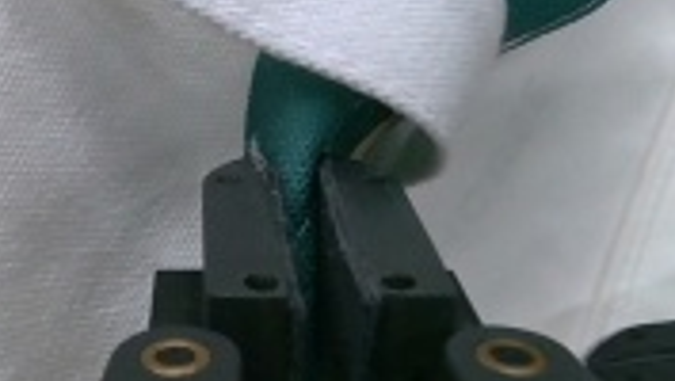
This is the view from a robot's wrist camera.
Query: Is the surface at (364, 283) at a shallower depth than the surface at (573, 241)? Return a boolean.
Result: True
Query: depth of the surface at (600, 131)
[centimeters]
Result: That's 24.3 cm.
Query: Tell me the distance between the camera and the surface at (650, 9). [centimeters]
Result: Maybe 24.9 cm.
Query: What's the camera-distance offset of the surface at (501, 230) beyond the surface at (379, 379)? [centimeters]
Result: It's 14.4 cm deeper.
